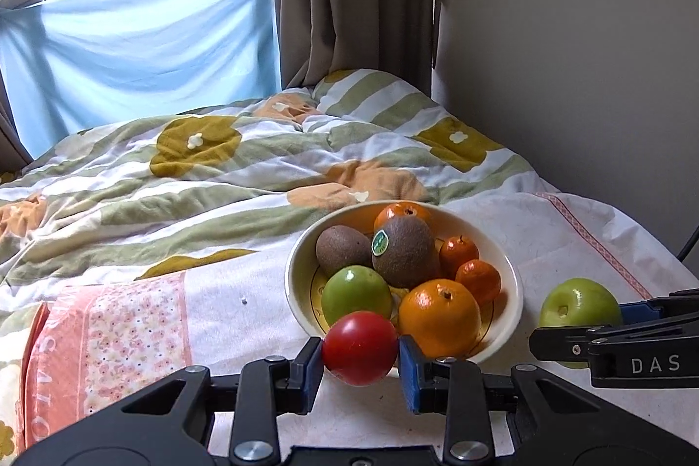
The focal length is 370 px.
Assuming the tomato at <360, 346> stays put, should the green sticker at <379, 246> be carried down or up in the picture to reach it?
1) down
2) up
1
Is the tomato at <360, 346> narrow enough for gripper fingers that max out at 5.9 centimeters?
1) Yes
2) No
1
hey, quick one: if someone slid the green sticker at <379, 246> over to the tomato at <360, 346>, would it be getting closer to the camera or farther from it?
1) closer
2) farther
1
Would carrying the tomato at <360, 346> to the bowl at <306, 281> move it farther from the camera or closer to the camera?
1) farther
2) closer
1
